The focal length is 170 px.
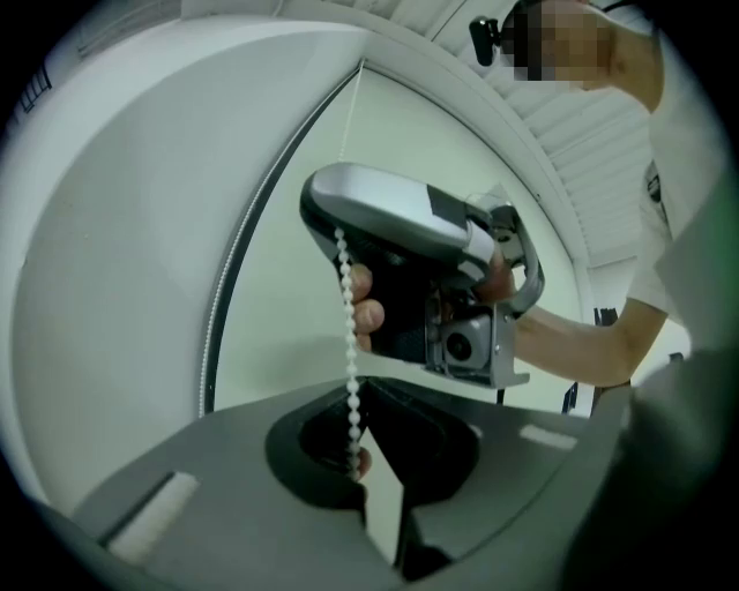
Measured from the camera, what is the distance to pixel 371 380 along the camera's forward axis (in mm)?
77

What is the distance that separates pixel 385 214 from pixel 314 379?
0.20m

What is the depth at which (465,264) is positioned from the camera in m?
0.10

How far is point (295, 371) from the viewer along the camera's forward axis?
0.615 ft

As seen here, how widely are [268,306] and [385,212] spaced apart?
0.18 m

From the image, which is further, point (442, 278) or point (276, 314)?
point (276, 314)

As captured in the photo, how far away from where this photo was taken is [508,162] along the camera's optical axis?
83.2cm

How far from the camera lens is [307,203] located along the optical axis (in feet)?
0.23

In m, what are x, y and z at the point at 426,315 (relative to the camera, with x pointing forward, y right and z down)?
(0.125, 0.043, 0.016)

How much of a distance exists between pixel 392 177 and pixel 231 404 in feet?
0.85

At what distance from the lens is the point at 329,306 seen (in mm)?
220

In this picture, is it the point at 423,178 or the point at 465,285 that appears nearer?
the point at 465,285

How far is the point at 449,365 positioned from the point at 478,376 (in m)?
0.02

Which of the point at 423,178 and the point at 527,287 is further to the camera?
the point at 423,178

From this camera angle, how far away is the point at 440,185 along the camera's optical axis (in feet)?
1.27

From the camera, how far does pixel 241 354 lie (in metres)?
0.17

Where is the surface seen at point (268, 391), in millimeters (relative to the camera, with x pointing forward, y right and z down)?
(170, -116, 113)
